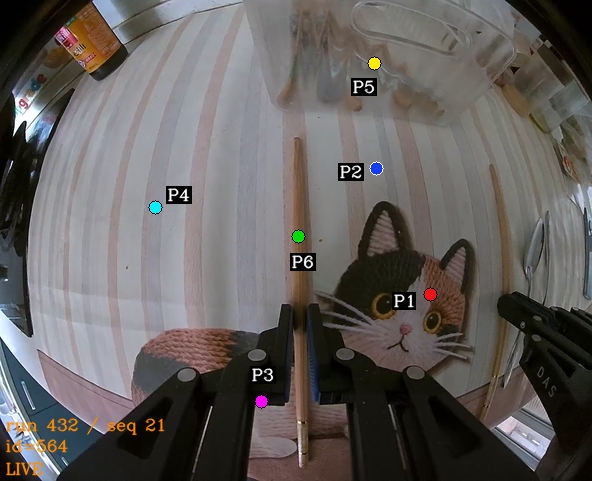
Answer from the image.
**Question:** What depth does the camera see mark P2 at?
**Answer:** about 131 mm

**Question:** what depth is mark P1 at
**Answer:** about 123 mm

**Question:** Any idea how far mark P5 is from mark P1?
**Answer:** about 141 mm

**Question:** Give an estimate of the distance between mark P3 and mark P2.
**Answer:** about 137 mm

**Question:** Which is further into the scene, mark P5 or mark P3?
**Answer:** mark P5

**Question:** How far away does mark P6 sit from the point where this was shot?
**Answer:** about 127 mm

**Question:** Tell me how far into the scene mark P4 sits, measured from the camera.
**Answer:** about 129 mm

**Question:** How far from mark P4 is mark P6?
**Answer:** about 98 mm

